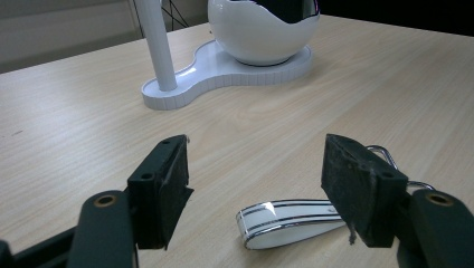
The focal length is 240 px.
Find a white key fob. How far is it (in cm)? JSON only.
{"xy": [290, 220], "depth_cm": 12.2}
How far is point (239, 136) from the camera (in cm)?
21.2
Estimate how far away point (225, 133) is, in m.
0.217
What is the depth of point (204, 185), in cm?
16.7
